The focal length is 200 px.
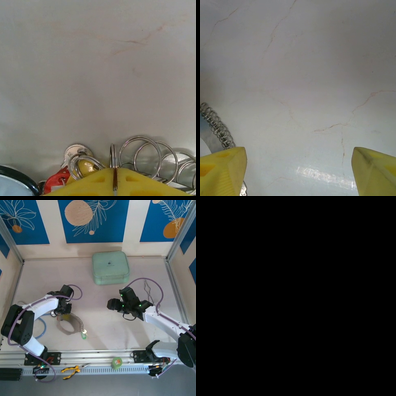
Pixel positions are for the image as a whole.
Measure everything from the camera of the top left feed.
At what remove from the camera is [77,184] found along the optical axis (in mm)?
75

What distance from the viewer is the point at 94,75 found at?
0.345 feet

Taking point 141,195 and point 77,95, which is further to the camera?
point 77,95

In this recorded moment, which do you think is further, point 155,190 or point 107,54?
point 107,54

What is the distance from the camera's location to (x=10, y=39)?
0.360 ft

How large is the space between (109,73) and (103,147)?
41mm

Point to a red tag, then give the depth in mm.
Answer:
[57,180], 115 mm

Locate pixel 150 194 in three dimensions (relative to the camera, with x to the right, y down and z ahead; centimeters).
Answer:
(1.9, 3.4, 6.9)

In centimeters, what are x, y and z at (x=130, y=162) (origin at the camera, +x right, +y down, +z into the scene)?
(1.8, 3.6, 11.1)

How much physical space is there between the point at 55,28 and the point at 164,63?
0.06 meters

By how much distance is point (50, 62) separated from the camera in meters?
0.11

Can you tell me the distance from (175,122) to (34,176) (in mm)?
90

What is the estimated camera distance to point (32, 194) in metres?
0.11

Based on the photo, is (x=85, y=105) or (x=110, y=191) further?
(x=85, y=105)

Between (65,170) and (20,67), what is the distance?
0.204ft

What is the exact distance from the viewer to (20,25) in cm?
10.7

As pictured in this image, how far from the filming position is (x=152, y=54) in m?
0.10

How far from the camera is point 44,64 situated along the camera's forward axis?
10.9cm
